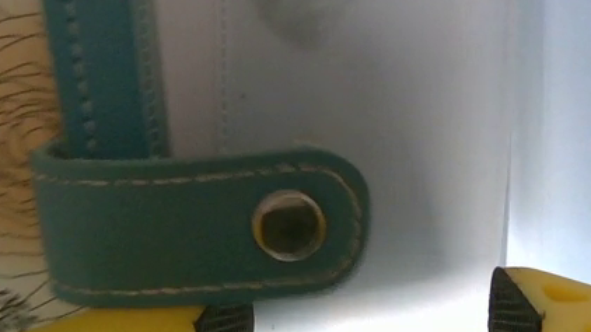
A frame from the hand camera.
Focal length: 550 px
Prompt: Sanity check: how long is the teal strap at (160, 231) really? Round it.
Response: 5 cm

Prompt: Before I do anything, I need to know how wide the teal strap at (160, 231) is. Round it.
Response: 2 cm

